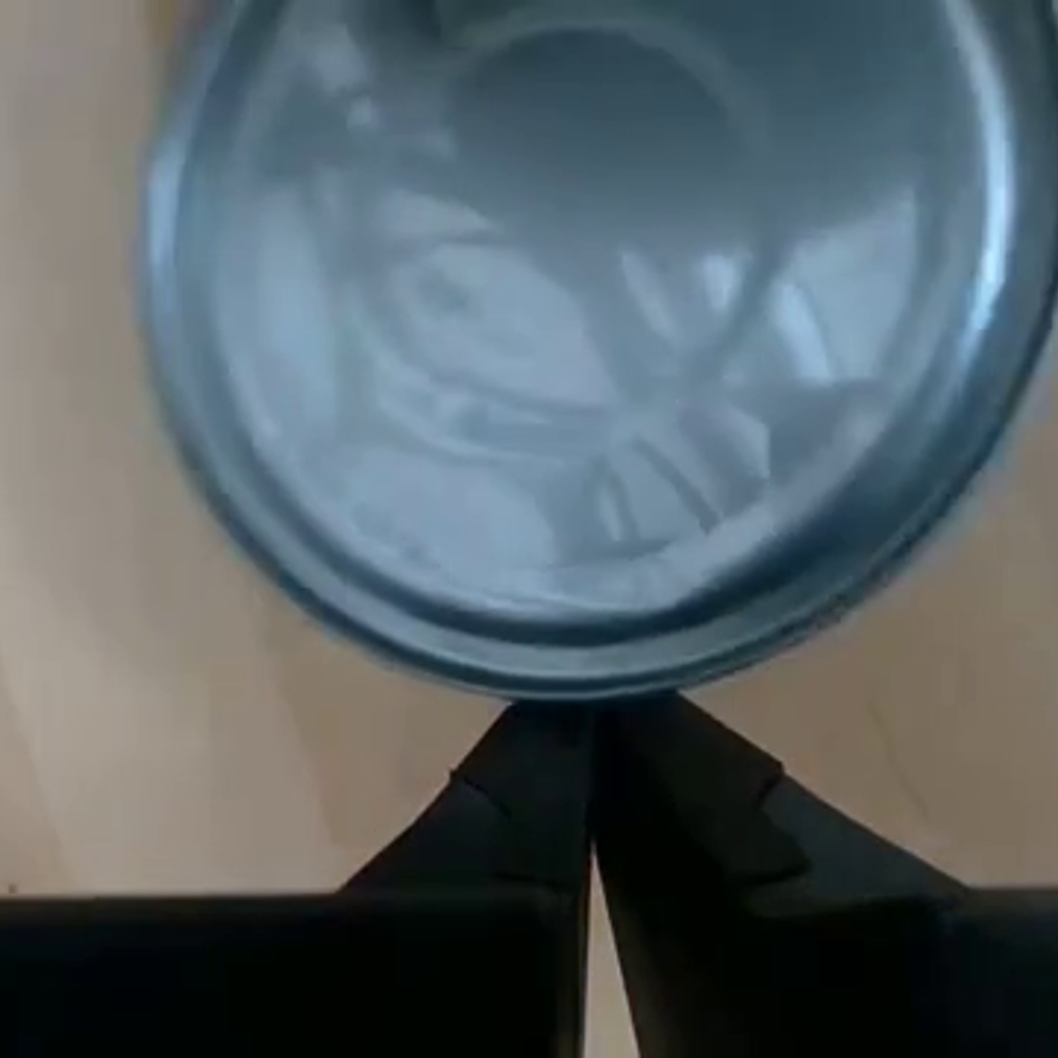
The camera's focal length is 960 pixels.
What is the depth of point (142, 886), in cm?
13.8
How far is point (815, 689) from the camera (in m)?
0.110
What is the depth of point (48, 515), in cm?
14.2
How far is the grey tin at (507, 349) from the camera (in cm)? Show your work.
Real size: about 8.5 cm
Endpoints: (151, 349), (1047, 349)
Size in pixels = 1047 - 151 = 896 px
Distance = focal length * real size / size in pixels = 960 * 8.5 / 896 = 9.1 cm
